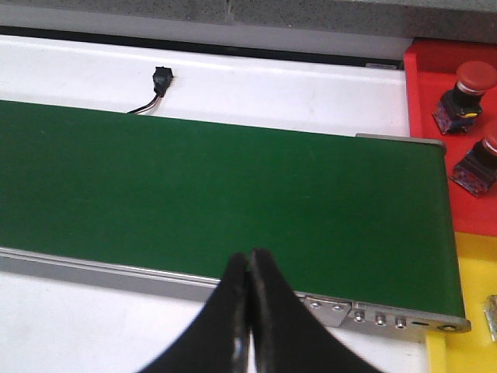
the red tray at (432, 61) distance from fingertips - 44.6 cm
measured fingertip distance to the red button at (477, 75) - 35.7 cm
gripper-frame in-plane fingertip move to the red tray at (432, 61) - right by 21.8 cm; up by 3.8 cm
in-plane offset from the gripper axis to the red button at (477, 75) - right by 21.5 cm; up by 3.3 cm
